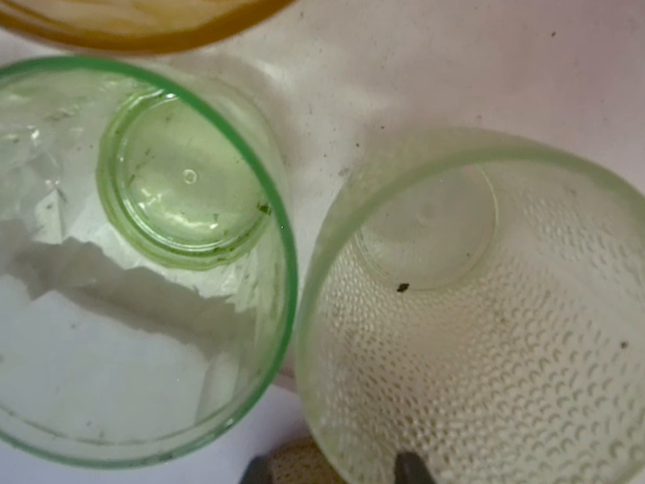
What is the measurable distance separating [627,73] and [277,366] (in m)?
0.13

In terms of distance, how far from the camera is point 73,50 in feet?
0.24

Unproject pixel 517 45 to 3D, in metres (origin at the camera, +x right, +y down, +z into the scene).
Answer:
(0.058, -0.056, 0.156)

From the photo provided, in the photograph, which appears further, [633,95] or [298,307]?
[633,95]

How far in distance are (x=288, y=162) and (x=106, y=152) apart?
0.184ft

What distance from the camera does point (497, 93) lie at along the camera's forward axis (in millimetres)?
161

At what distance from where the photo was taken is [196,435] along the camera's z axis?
0.11 meters

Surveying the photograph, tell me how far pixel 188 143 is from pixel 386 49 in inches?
2.63

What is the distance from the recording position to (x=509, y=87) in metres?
0.16

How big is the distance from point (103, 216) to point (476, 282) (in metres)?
0.12

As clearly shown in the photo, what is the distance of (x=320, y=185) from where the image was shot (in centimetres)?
17.1

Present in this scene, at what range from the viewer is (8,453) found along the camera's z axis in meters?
0.20

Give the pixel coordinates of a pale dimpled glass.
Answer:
(504, 332)

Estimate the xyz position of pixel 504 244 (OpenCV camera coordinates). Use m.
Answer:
(0.057, 0.000, 0.171)

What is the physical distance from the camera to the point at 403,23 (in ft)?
0.51

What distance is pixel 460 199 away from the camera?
17.2cm
